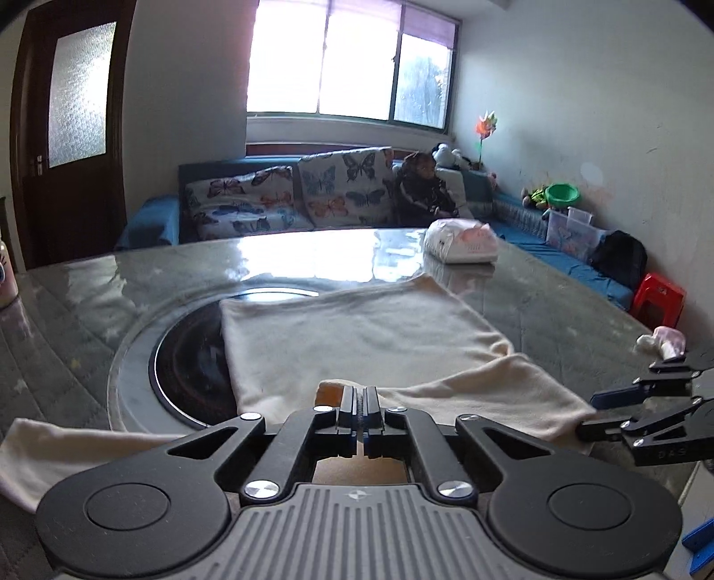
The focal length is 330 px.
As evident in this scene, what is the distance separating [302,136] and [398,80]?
3.692ft

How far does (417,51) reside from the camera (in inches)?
93.84

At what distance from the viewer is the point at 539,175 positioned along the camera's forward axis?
6.965 feet

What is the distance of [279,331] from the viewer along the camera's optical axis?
0.338m

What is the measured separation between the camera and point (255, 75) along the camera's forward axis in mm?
2000

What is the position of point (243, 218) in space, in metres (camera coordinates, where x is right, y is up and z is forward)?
(-0.563, 0.469, 1.510)

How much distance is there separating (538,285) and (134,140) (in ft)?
6.664

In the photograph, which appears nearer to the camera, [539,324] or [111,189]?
[539,324]

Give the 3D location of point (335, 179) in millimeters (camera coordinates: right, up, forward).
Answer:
(-138, 782, 1817)

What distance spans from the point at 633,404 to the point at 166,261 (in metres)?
0.630

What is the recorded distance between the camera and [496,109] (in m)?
2.303

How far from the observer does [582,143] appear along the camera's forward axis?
5.591 ft

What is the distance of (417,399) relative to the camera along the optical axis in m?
0.259

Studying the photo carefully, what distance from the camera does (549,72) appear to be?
171.8 centimetres

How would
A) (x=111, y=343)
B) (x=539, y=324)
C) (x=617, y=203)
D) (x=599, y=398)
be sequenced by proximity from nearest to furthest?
(x=599, y=398) → (x=111, y=343) → (x=539, y=324) → (x=617, y=203)

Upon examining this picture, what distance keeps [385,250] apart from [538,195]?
2.103 metres

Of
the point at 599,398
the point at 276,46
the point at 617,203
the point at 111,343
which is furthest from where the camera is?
the point at 276,46

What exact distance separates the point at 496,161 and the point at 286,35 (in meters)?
2.061

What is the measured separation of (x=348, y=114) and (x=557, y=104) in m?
1.739

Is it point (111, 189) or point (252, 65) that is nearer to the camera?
point (111, 189)

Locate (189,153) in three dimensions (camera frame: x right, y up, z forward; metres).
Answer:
(-0.975, 0.923, 1.569)

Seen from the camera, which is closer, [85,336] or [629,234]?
[85,336]

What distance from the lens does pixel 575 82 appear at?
155.9cm
